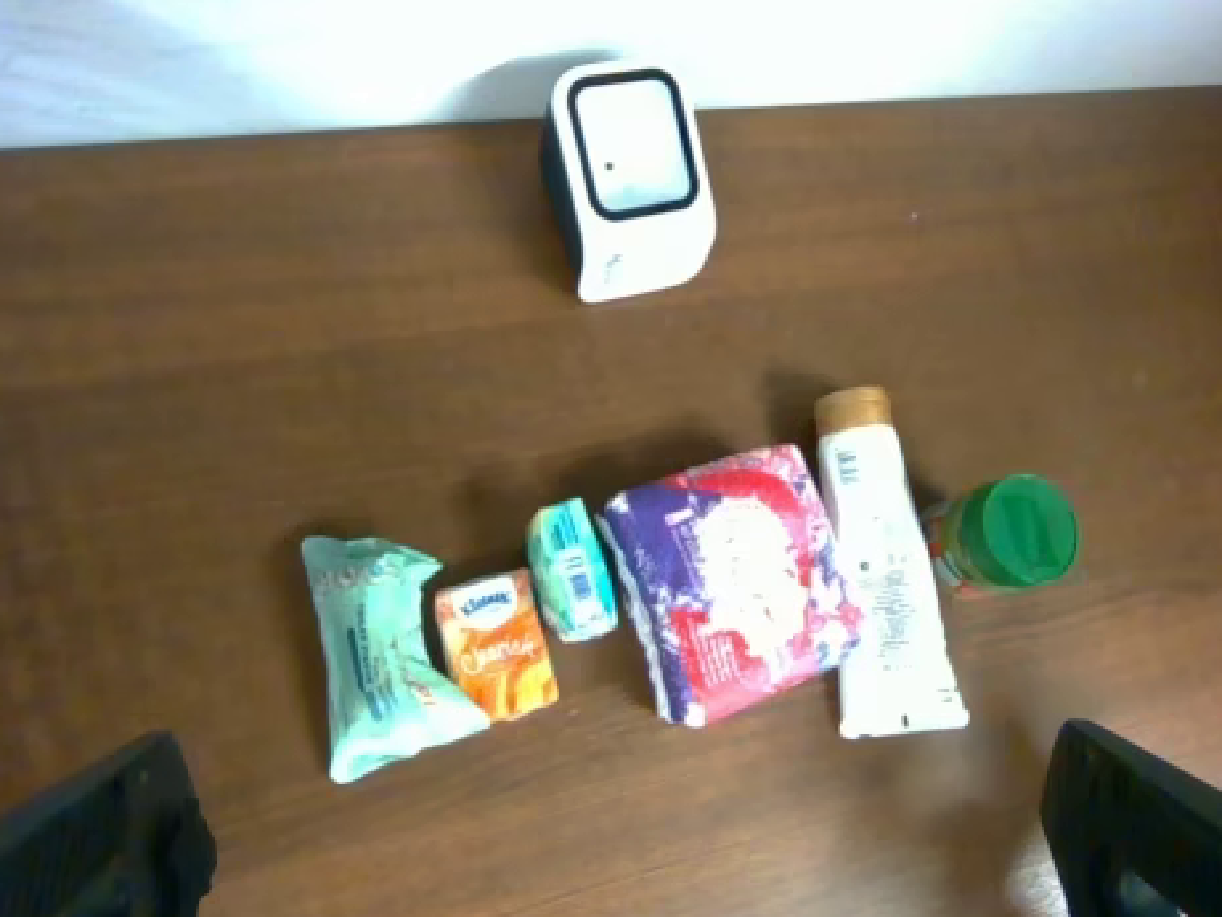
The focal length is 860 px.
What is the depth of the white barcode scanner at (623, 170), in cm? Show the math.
Real span: about 13.7 cm
Opposite edges: (600, 64), (650, 289)
Span in the image = sqrt((650 - 600)^2 + (289 - 64)^2) = 230 px
Depth = focal length * real span / span in the image = 860 * 13.7 / 230 = 51.2 cm
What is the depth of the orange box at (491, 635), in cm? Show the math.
Real span: about 7.6 cm
Opposite edges: (478, 580), (512, 716)
Span in the image = sqrt((512 - 478)^2 + (716 - 580)^2) = 140 px
Depth = focal length * real span / span in the image = 860 * 7.6 / 140 = 46.7 cm
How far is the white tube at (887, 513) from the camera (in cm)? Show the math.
Real span: about 21.2 cm
Opposite edges: (877, 389), (905, 732)
Span in the image = sqrt((905 - 877)^2 + (732 - 389)^2) = 344 px
Depth = focal length * real span / span in the image = 860 * 21.2 / 344 = 53.0 cm
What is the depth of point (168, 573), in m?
0.464
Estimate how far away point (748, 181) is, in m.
0.622
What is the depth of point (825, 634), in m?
0.485
